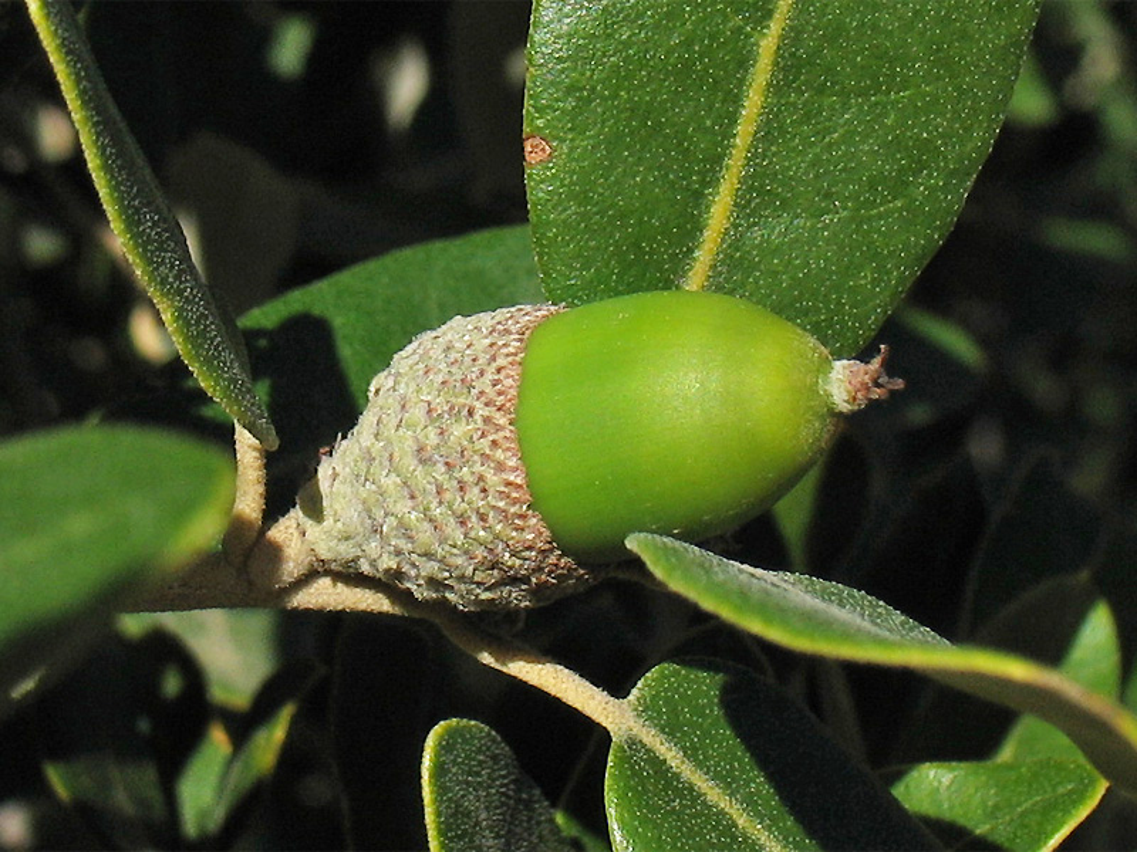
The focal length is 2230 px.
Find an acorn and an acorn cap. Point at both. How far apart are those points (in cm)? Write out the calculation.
Acorn: pixel (572, 443), depth ≈ 9.1 cm
Acorn cap: pixel (444, 476), depth ≈ 9.4 cm
Difference across the image ≈ 0.6 cm
Depth difference = 9.4 − 9.1 = 0.3 cm
Total distance = √(difference across the image² + depth difference²) = √(0.6² + 0.3²) = 0.7 cm
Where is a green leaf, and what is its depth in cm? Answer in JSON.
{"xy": [375, 324], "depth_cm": 11.2}
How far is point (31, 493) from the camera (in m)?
0.068
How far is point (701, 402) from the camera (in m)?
0.088
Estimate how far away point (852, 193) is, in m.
0.100
